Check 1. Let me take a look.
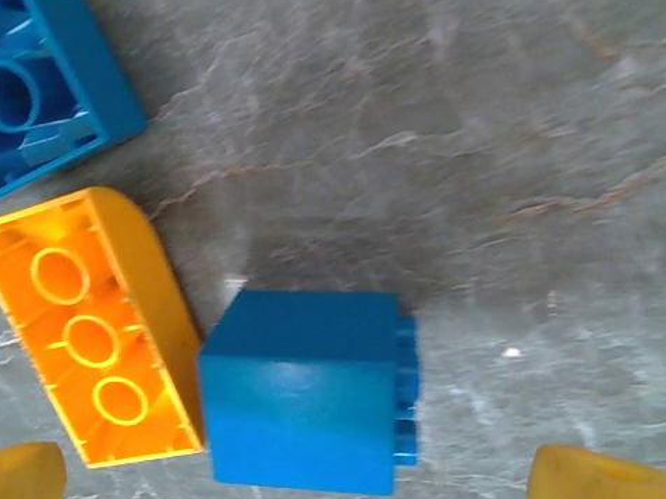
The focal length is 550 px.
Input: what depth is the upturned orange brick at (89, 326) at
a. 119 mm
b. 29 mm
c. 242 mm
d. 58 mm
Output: a
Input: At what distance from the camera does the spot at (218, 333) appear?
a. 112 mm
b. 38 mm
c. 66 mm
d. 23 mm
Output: a
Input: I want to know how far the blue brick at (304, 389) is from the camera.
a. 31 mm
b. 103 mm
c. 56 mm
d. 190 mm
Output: b
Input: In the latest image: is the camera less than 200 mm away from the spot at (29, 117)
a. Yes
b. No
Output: a
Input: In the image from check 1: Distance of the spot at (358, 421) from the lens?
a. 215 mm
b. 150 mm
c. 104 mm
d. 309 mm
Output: c
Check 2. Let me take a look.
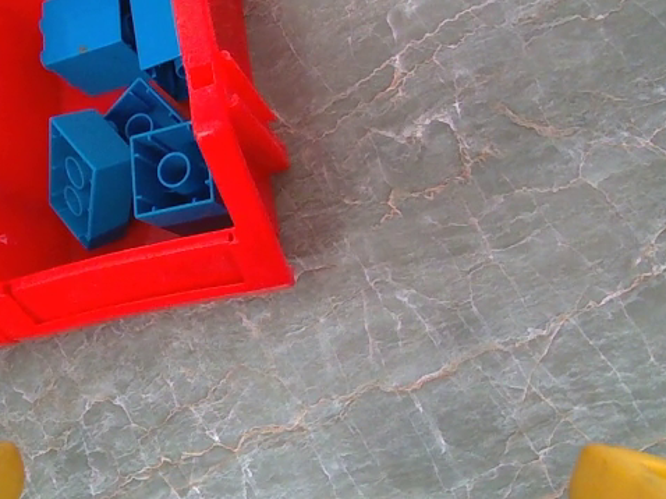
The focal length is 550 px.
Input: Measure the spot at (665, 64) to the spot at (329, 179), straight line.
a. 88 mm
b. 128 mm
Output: b
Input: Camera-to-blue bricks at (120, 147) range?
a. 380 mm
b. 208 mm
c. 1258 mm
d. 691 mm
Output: b
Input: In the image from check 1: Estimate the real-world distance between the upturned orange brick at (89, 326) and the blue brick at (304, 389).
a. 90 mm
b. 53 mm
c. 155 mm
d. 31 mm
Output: b
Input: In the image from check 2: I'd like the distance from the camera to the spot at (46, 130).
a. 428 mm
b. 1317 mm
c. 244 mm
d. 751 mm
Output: c
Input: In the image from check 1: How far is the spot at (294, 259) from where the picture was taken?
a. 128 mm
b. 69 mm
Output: a
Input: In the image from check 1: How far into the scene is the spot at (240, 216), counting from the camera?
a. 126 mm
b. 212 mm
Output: a
